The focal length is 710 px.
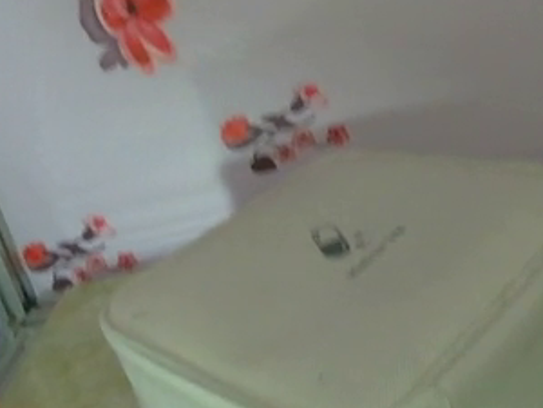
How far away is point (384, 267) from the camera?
0.398 m

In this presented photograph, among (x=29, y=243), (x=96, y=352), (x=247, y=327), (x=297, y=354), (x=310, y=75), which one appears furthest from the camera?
(x=29, y=243)

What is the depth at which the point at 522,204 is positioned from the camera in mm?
423

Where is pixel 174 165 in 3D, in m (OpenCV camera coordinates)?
(-0.092, -0.037, 0.674)

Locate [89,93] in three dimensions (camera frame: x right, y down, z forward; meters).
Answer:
(-0.168, -0.102, 0.649)

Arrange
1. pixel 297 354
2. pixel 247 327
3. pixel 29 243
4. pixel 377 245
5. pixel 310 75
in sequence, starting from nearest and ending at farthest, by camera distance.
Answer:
pixel 297 354 < pixel 247 327 < pixel 377 245 < pixel 310 75 < pixel 29 243

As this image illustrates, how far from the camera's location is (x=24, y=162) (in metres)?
0.683

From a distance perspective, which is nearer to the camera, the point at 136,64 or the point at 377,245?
the point at 377,245

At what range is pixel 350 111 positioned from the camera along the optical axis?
0.640m

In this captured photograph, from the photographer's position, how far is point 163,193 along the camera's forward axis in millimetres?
687

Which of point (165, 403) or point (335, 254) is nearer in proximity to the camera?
point (165, 403)

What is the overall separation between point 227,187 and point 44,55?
207 millimetres

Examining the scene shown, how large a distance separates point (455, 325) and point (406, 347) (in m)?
0.027

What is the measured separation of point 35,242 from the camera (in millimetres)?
719

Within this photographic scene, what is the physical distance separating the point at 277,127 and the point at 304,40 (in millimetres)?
85

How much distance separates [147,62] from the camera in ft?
2.081

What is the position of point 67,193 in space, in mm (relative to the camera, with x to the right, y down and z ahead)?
(-198, -11, 694)

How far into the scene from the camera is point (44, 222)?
709mm

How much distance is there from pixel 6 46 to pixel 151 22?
0.137 m

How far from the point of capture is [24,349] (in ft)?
2.089

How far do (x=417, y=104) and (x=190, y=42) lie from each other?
0.210 meters

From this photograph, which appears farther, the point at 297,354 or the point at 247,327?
the point at 247,327

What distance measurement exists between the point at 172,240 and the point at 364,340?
0.387m
